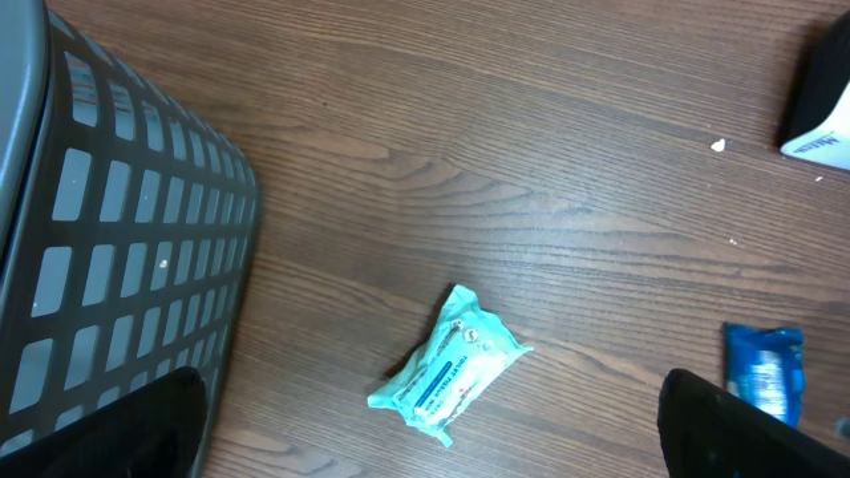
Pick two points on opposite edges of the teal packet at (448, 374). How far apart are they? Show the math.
Physical span ≈ 11.7 cm
Opposite edges: (409, 426), (495, 314)
Span in pixels = √((495 − 409)² + (426 − 314)²) = 141 px
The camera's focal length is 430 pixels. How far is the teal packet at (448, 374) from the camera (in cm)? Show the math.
Distance = focal length × physical span ÷ span in pixels = 430 × 11.7 ÷ 141 = 35.7 cm
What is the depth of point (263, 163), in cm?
39.5
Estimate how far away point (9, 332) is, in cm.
14.8
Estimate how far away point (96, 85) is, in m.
0.171
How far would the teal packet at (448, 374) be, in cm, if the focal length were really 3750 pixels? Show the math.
Distance = focal length × physical span ÷ span in pixels = 3750 × 11.7 ÷ 141 = 311.2 cm
